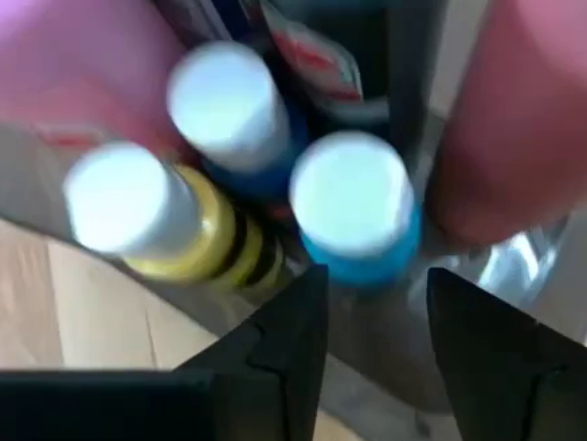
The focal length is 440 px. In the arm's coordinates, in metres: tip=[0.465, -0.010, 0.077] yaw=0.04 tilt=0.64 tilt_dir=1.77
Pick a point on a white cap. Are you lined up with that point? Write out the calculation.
White cap: pixel (352, 188)
Where the gripper would land if lowered vertically: (382, 285)
Gap right in the image ≈ -0.006 m
Gap up in the image ≈ 0.020 m
Image right, in the arm's axes = (cos(yaw), sin(yaw)) = (cos(0.04), sin(0.04)) = (0.999, 0.040)
Image up, in the arm's axes = (-sin(yaw), cos(yaw)) = (-0.040, 0.999)
Move = gap right × image right + gap up × image up = -0.006 × (0.999, 0.040) + 0.020 × (-0.040, 0.999) = (-0.007, 0.020) m
New position = tip + move = (0.465, -0.010) + (-0.007, 0.020) = (0.458, 0.010) m
Length of the move = √((-0.007)² + 0.020²) = 0.021 m
Lined up (within 0.02 m)? 0.021 ≥ 0.02, so no
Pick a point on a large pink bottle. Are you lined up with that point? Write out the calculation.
Large pink bottle: pixel (44, 43)
Where the gripper would land if lowered vertically: (382, 285)
Gap right in the image ≈ -0.060 m
Gap up in the image ≈ 0.040 m
Image right, in the arm's axes = (cos(yaw), sin(yaw)) = (cos(0.04), sin(0.04)) = (0.999, 0.040)
Image up, in the arm's axes = (-sin(yaw), cos(yaw)) = (-0.040, 0.999)
Move = gap right × image right + gap up × image up = -0.060 × (0.999, 0.040) + 0.040 × (-0.040, 0.999) = (-0.062, 0.038) m
New position = tip + move = (0.465, -0.010) + (-0.062, 0.038) = (0.403, 0.028) m
Length of the move = √((-0.062)² + 0.038²) = 0.073 m
Lined up (within 0.02 m)? 0.073 ≥ 0.02, so no
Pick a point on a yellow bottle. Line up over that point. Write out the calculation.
Yellow bottle: pixel (155, 218)
Where the gripper would land if lowered vertically: (382, 285)
Gap right in the image ≈ -0.052 m
Gap up in the image ≈ 0.014 m
Image right, in the arm's axes = (cos(yaw), sin(yaw)) = (cos(0.04), sin(0.04)) = (0.999, 0.040)
Image up, in the arm's axes = (-sin(yaw), cos(yaw)) = (-0.040, 0.999)
Move = gap right × image right + gap up × image up = -0.052 × (0.999, 0.040) + 0.014 × (-0.040, 0.999) = (-0.053, 0.012) m
New position = tip + move = (0.465, -0.010) + (-0.053, 0.012) = (0.412, 0.002) m
Length of the move = √((-0.053)² + 0.012²) = 0.054 m
Lined up before the move (within 0.02 m)? 0.054 ≥ 0.02, so no
